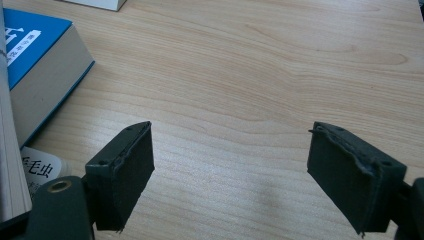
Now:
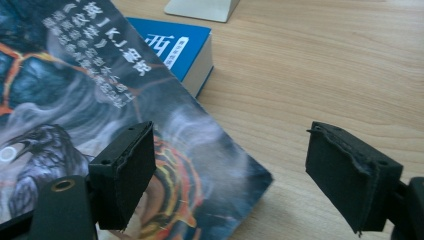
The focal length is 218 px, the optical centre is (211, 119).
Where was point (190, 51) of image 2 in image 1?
[38, 47]
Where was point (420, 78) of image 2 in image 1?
[298, 72]
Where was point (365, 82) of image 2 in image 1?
[249, 77]
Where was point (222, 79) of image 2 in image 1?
[101, 76]
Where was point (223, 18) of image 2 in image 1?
[114, 6]
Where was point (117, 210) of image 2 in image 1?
on the gripper
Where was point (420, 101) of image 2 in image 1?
[294, 95]
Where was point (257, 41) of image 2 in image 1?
[148, 32]
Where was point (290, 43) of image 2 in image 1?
[182, 35]
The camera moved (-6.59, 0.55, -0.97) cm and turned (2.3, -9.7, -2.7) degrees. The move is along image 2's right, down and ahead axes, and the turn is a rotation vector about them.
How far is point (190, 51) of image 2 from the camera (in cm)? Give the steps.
Match in image 1: (38, 47)
Lens distortion: small
Corrected for the turn = (38, 47) rotated by (-2.3, 9.7, 2.7) degrees = (96, 57)
Disparity in x = 96 - 190 = -94 px
Pixels from centre = 96 - 211 = -115 px
Depth = (focal length * move right - pixels from centre * move ahead) / disparity = (218 * (-6.59) - (-115) * (-0.97)) / (-94) = (-1436.62 - 111.55) / (-94) = -1548.17 / (-94) = 16.5 cm
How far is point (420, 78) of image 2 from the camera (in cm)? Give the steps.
Match in image 1: (298, 72)
Lens distortion: small
Corrected for the turn = (298, 72) rotated by (-2.3, 9.7, 2.7) degrees = (346, 83)
Disparity in x = 346 - 420 = -74 px
Pixels from centre = 346 - 211 = 135 px
Depth = (focal length * move right - pixels from centre * move ahead) / disparity = (218 * (-6.59) - 135 * (-0.97)) / (-74) = (-1436.62 - (-130.95)) / (-74) = -1305.67 / (-74) = 17.6 cm
